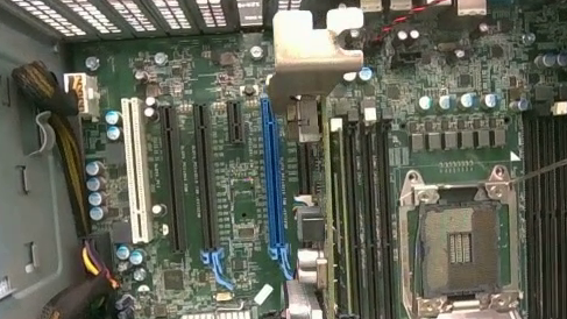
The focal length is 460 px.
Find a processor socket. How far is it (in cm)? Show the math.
Position in the image: (458, 247)
Edge pixels: (399, 251), (517, 244)
Apparent size = sqrt((517 - 399)^2 + (251 - 244)^2) = 118 px
Physical size ≈ 7.6 cm
Depth = focal length * physical size / apparent size = 460 * 7.6 / 118 = 29.6 cm
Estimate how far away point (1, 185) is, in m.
0.21
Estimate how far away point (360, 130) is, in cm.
28.0
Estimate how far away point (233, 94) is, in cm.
28.1
